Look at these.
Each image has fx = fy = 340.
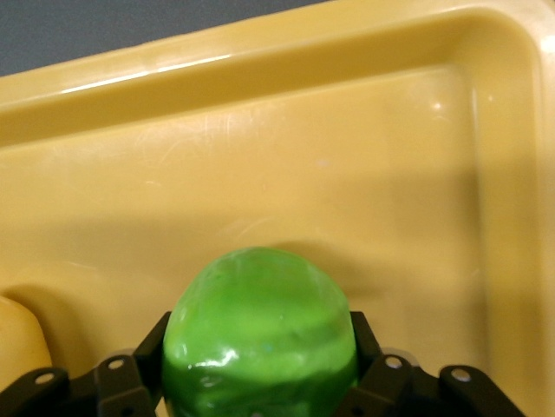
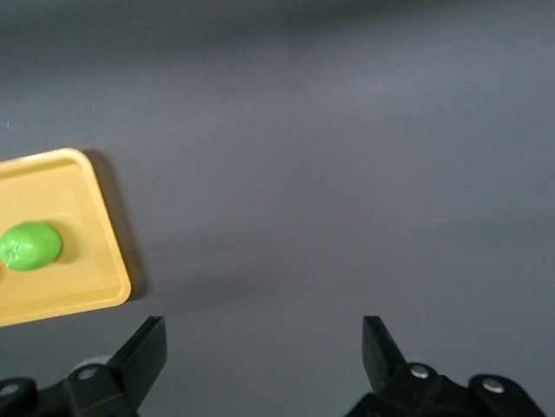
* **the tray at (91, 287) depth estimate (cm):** 58.1
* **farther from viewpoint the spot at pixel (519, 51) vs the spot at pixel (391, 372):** spot at pixel (519, 51)
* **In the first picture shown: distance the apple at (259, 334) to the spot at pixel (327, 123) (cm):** 9.7
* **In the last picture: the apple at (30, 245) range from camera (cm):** 50.9
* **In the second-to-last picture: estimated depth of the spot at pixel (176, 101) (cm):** 15.4
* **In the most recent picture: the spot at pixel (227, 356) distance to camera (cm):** 60.5
